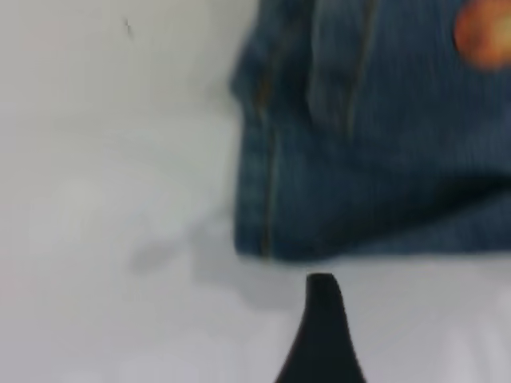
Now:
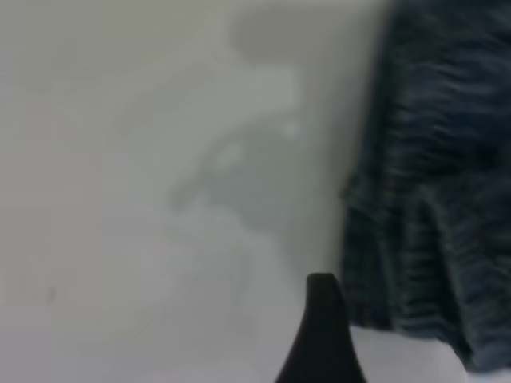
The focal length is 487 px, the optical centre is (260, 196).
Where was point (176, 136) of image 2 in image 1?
out of view
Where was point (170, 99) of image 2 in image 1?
out of view
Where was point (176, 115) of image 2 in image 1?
out of view
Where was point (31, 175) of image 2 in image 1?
out of view
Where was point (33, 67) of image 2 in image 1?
out of view
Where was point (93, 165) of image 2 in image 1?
out of view
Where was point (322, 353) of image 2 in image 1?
on the gripper
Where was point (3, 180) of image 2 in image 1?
out of view
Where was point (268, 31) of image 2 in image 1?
out of view
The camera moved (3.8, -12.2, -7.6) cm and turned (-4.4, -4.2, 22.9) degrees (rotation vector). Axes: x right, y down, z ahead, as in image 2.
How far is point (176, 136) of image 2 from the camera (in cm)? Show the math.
Same point in image 1: out of view, so can't triangulate
Depth ~ 26.9 cm
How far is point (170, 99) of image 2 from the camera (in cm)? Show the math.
Same point in image 1: out of view, so can't triangulate
Depth ~ 26.7 cm
